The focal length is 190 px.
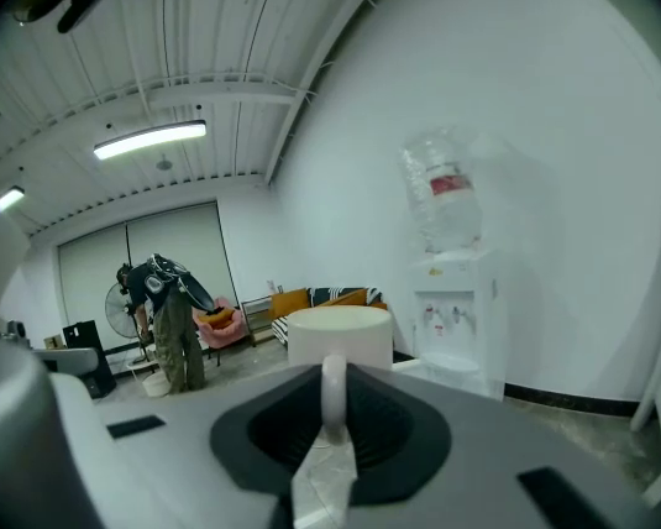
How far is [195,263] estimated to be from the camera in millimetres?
2764

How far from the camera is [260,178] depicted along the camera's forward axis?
10.772 ft

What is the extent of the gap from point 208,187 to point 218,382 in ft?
10.000

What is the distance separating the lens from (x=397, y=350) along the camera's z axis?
1.393m

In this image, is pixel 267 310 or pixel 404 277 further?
pixel 267 310

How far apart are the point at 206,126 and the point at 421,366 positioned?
10.060 feet

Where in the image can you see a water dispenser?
(445, 291)

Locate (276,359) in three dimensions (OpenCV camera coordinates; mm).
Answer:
(-641, 1103, 1990)

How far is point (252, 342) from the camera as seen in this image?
2573 mm

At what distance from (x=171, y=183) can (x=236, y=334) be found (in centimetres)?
276.6

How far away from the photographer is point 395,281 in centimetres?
127.3

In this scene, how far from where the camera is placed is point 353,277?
1721 mm

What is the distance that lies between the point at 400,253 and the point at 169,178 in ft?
11.772

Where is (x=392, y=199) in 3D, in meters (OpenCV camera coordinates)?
(0.400, -0.425, 1.150)

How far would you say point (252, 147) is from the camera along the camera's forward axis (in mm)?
2473

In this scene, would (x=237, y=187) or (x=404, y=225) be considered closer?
(x=404, y=225)

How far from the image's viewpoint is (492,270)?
1.679ft

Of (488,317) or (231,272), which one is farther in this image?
(231,272)

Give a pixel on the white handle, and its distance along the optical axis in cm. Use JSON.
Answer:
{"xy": [334, 392], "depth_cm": 9.5}

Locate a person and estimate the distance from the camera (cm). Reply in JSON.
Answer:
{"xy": [168, 318], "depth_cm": 132.9}
